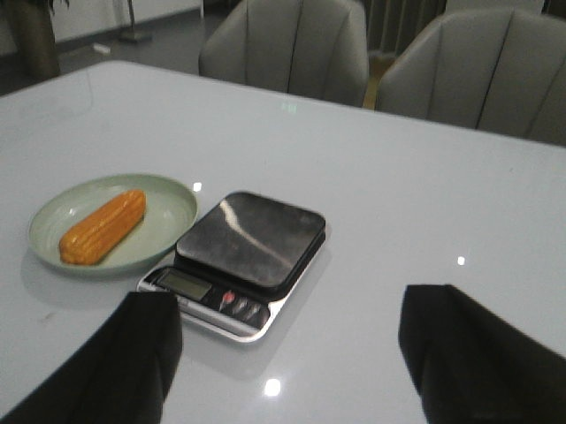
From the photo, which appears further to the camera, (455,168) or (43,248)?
(455,168)

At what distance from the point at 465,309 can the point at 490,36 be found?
113.8 centimetres

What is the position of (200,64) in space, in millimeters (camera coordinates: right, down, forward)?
(-226, -386, 1232)

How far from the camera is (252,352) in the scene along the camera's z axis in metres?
0.403

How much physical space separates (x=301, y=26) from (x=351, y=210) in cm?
79.7

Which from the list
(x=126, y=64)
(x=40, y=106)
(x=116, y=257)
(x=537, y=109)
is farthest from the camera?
(x=126, y=64)

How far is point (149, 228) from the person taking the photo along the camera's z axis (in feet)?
1.799

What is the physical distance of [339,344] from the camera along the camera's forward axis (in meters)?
0.411

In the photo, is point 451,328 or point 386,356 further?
point 386,356

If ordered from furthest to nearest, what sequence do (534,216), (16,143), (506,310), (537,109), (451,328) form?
(537,109)
(16,143)
(534,216)
(506,310)
(451,328)

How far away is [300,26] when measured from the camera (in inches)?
48.28

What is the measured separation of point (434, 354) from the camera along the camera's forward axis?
0.299 ft

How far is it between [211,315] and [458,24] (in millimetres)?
983

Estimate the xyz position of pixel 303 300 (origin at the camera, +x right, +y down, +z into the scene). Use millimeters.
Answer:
(24, 104, 456)

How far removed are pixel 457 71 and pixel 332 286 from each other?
2.712 ft

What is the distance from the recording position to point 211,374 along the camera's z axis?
38.4cm

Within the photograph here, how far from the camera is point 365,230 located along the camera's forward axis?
567 millimetres

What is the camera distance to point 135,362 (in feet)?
0.273

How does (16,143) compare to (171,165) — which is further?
(16,143)

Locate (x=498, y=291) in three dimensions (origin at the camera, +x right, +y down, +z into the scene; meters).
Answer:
(0.239, 0.098, 0.481)

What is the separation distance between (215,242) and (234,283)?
59 mm

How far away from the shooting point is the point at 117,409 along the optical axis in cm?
7.2

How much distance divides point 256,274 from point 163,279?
97 millimetres
